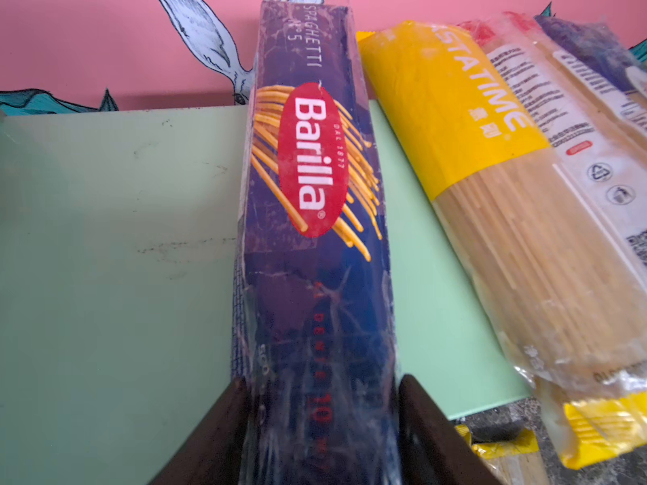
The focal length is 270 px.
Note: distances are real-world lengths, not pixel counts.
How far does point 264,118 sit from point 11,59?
1.116ft

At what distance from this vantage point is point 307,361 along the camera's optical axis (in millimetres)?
80

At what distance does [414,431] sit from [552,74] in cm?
23.1

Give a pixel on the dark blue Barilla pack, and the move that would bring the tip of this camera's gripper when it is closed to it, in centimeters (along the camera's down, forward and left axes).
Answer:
(311, 168), offset (-7.4, 0.7, 0.3)

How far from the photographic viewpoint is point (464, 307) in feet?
0.49

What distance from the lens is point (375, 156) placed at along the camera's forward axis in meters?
0.11

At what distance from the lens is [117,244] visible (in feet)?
0.46

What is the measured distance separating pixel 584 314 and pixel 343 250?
109 millimetres

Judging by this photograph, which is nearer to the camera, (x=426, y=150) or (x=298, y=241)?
(x=298, y=241)

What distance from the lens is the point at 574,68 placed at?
0.18m

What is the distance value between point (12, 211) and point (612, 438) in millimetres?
286

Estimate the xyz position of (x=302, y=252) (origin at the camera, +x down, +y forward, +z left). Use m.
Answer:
(0.003, 0.091, 0.007)

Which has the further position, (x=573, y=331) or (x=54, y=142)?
(x=54, y=142)

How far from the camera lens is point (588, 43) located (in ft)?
0.71

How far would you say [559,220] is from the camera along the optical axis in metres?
0.13

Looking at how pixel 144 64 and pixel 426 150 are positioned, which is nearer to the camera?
pixel 426 150

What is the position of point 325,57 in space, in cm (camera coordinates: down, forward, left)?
(-8.5, 13.2, -0.1)

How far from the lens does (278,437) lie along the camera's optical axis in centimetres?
7.4
